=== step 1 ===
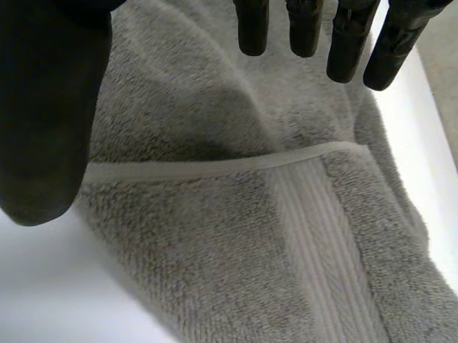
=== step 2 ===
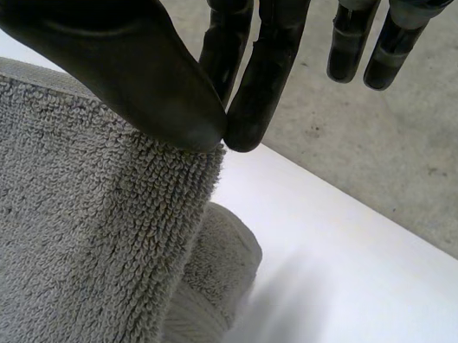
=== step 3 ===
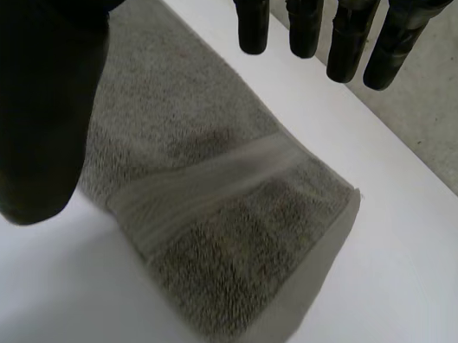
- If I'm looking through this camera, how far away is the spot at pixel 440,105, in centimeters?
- 53.9 centimetres
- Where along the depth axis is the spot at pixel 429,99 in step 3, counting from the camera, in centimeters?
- 54.6 centimetres
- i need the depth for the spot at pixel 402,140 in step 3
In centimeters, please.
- 58.2 centimetres
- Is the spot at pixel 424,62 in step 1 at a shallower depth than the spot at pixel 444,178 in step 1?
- Nope
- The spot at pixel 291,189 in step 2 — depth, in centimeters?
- 53.7 centimetres
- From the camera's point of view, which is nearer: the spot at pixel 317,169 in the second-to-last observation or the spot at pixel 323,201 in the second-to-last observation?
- The spot at pixel 323,201 in the second-to-last observation
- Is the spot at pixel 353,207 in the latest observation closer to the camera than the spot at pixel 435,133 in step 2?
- Yep
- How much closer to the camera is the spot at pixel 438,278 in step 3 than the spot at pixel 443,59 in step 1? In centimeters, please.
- 34.8 centimetres
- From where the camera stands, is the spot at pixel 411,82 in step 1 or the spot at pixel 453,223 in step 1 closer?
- The spot at pixel 453,223 in step 1
